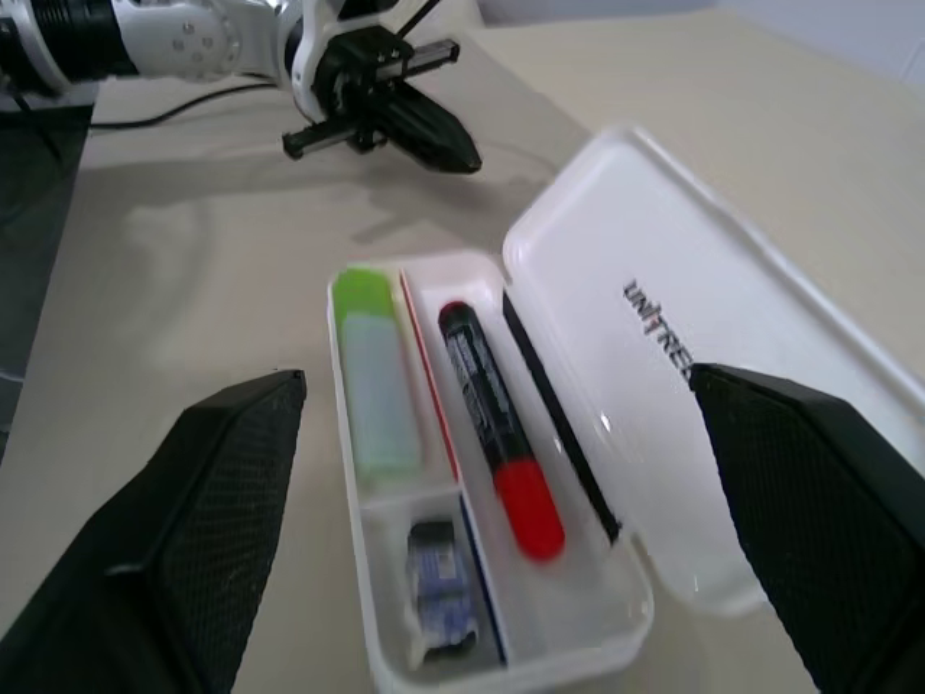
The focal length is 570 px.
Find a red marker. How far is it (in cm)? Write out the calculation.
Position in the image: (518, 477)
Opposite edges: (479, 439), (520, 423)
Span in the image = sqrt((520 - 479)**2 + (439 - 423)**2) = 44 px
Real span ~ 1.8 cm
Depth = focal length * real span / span in the image = 570 * 1.8 / 44 = 23.3 cm
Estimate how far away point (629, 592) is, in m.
0.195
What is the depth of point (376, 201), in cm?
38.8
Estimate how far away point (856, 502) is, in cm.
6.2
